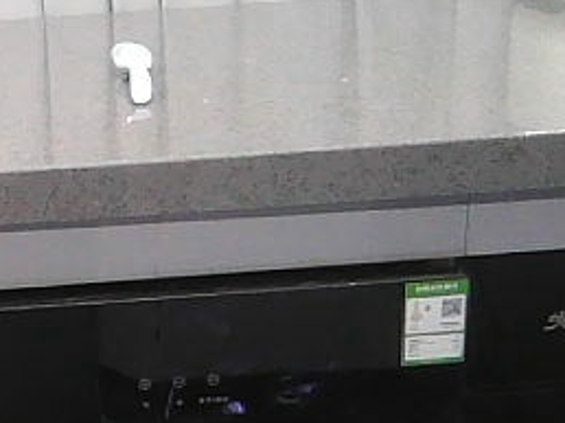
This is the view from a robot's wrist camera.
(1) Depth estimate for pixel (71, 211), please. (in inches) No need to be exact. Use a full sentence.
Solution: The distance between the lens and pixel (71, 211) is 29 in.
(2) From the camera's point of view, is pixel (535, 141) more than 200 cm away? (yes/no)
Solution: no
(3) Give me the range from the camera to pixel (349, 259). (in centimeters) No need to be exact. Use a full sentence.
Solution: Along the camera's viewing axis, pixel (349, 259) is 78 cm out.
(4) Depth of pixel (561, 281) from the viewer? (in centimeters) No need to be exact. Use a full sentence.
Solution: The camera sees pixel (561, 281) at a depth of 82 cm.
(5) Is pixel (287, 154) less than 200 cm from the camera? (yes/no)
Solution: yes
